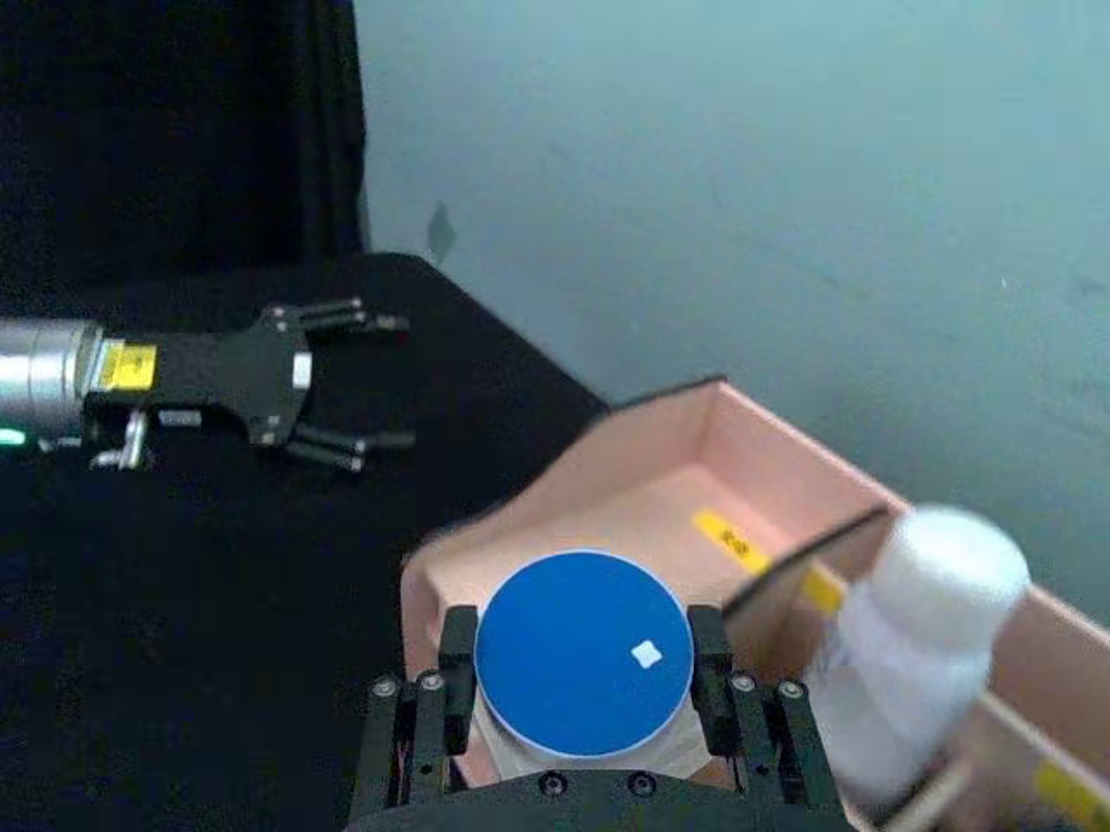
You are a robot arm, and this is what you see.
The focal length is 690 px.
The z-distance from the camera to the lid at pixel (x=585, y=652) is 14.8 cm.
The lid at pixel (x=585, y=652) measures 4.7 cm across.
